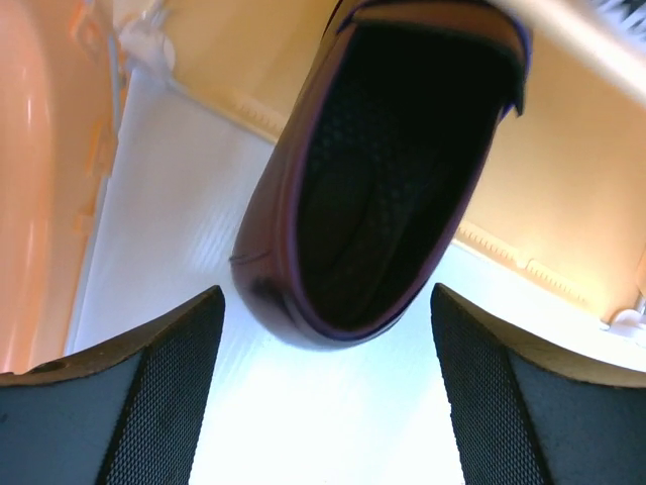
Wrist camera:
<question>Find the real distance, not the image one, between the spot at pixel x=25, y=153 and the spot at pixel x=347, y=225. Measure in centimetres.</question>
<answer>14.9</answer>
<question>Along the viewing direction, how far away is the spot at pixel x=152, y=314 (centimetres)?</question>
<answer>20.6</answer>
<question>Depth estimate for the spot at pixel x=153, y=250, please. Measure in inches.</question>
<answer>8.1</answer>
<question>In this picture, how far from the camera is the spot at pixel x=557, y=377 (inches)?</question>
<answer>2.6</answer>
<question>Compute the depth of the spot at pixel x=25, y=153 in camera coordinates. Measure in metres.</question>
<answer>0.163</answer>
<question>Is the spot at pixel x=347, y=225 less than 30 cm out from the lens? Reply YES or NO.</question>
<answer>YES</answer>
